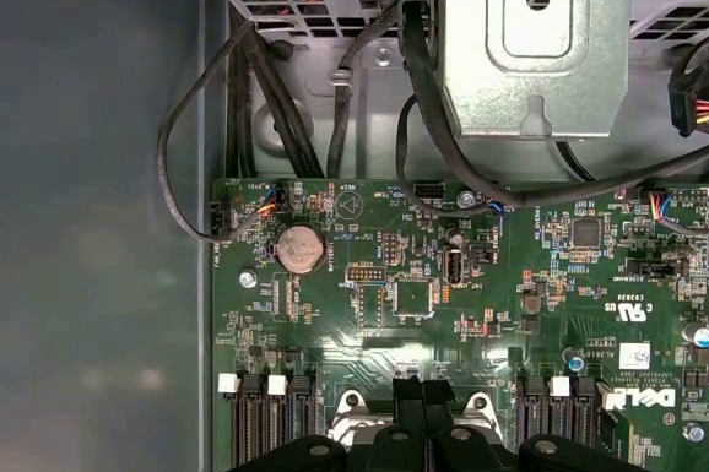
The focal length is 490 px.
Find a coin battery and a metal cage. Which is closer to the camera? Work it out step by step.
Coin battery: pixel (301, 249), depth ~ 20.6 cm
Metal cage: pixel (528, 20), depth ~ 12.5 cm
Depths: 12.5 < 20.6
Closer to the camera: metal cage
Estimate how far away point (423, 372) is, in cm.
21.1
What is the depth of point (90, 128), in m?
0.134
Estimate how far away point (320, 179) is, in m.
0.211
